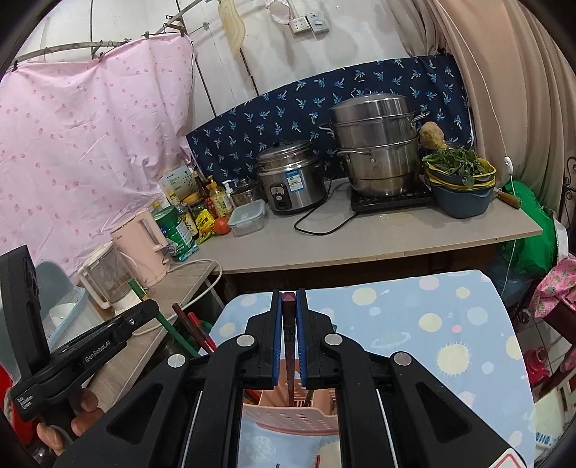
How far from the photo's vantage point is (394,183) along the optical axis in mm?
628

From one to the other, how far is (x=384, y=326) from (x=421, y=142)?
25.81 inches

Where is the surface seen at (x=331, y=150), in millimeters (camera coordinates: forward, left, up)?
(979, -199, 430)

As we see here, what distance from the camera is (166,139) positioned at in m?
0.936

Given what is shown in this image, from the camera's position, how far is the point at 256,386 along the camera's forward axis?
0.210 feet

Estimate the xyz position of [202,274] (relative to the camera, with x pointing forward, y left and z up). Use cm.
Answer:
(64.2, 26.6, -10.0)

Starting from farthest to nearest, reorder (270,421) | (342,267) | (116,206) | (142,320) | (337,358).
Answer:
(116,206) → (342,267) → (270,421) → (142,320) → (337,358)

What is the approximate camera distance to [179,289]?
60.1 cm

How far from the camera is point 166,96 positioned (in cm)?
84.8

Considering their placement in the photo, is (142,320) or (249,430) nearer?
(142,320)

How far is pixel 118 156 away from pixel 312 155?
83.5 cm

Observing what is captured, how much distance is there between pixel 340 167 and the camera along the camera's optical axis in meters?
1.035

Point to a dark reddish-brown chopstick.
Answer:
[288,317]

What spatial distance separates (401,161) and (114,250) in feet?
3.076

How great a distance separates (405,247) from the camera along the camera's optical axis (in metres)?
0.505

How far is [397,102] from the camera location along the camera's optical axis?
50.0 cm

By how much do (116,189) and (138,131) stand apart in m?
0.325

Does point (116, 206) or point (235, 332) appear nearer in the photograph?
point (235, 332)
